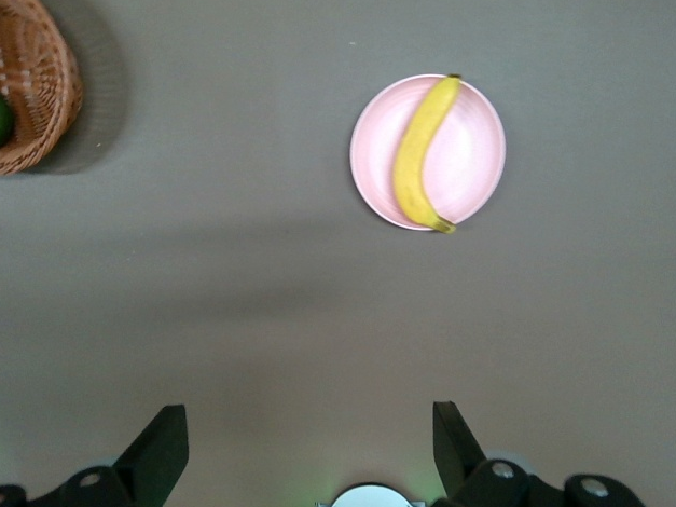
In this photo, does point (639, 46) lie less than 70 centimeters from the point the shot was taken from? yep
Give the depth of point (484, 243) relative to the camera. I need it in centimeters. roughly 58.5 centimeters
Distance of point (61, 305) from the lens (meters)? roughly 0.637 meters
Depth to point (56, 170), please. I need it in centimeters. roughly 58.9 centimeters
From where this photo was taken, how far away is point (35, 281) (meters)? roughly 0.630 meters
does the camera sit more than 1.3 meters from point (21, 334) nope
